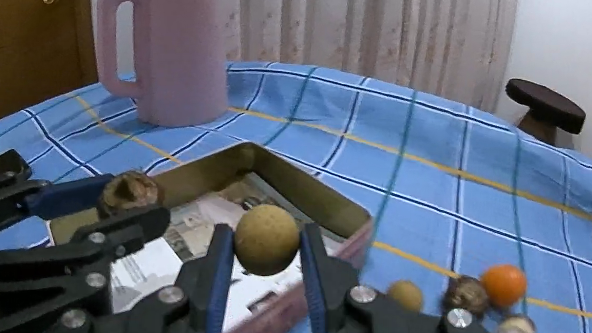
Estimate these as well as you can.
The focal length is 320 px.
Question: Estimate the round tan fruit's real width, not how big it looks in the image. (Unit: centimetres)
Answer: around 2.3 centimeters

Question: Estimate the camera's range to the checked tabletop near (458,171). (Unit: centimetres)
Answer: around 33.2 centimeters

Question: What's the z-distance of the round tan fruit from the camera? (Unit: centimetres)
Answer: around 11.0 centimeters

